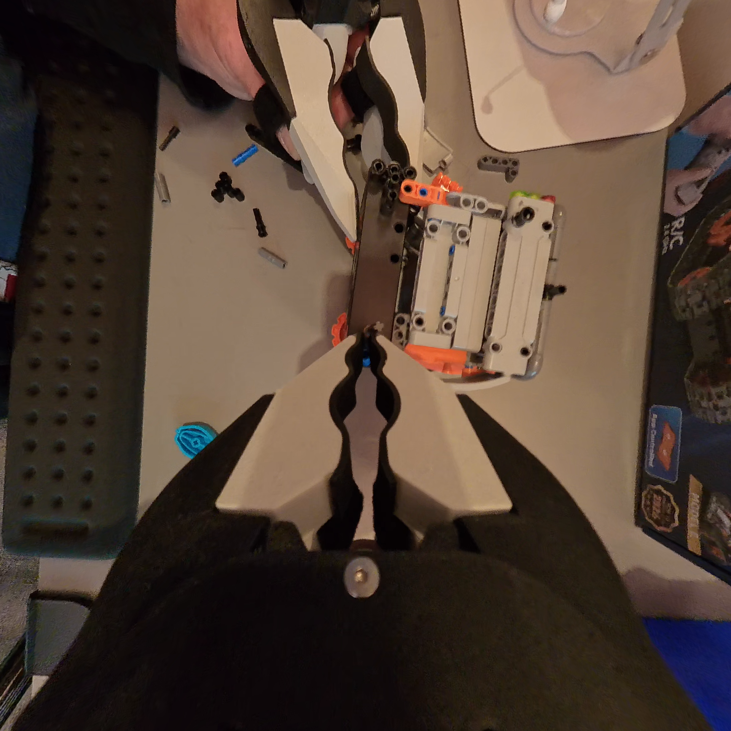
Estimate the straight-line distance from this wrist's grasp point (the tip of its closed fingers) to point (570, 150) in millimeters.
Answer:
258

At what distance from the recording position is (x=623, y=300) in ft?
0.821

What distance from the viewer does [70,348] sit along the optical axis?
0.798ft

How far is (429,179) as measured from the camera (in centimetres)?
25.8

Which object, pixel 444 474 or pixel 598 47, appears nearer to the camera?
pixel 444 474

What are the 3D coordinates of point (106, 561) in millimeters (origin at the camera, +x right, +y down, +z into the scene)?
(-216, 163, 256)

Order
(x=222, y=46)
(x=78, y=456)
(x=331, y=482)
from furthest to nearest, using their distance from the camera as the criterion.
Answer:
(x=78, y=456) → (x=222, y=46) → (x=331, y=482)

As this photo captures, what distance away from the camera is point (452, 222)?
161 mm

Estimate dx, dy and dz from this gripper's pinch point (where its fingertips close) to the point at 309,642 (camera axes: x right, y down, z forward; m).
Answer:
(-0.008, 0.053, -0.110)

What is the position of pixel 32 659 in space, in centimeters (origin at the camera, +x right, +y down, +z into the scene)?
(-27.0, 23.8, 24.9)

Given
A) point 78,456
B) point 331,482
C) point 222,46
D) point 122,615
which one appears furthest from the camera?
point 78,456

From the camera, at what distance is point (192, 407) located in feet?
0.851

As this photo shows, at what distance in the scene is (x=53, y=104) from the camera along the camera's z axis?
25.0 cm

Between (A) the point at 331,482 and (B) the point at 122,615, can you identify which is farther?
(A) the point at 331,482

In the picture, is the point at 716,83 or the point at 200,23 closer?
the point at 200,23

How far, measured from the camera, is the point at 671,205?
240 mm

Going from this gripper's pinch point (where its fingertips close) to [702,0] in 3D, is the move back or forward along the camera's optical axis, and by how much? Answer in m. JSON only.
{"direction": "forward", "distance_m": 0.102}

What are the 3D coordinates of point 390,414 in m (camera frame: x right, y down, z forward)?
(0.008, 0.017, 0.104)

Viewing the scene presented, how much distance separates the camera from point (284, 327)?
260 millimetres

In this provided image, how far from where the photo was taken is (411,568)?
0.051 metres

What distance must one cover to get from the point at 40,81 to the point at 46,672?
1.575 ft

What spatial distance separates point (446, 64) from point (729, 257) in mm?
257

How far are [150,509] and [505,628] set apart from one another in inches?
2.66

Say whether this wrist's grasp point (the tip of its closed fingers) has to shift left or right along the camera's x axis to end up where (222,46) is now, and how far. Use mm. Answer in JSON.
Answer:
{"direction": "left", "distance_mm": 84}

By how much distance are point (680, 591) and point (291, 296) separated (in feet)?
1.280

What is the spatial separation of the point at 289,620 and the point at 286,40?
221 mm

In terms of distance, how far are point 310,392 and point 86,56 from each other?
1.215 ft
